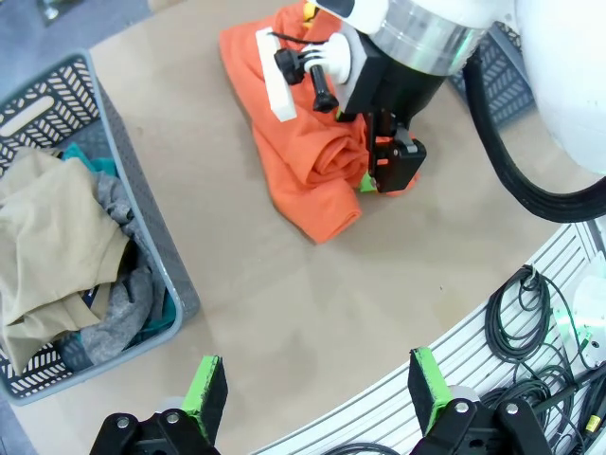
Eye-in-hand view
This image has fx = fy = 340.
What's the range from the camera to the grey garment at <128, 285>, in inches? roughly 10.7 in
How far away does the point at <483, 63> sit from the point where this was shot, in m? roughly 0.366 m
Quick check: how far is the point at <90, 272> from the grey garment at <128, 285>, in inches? roughly 2.2 in
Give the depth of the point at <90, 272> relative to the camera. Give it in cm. roughly 21.7 cm
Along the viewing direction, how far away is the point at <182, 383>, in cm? roughly 34.7 cm
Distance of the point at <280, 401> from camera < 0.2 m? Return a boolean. false
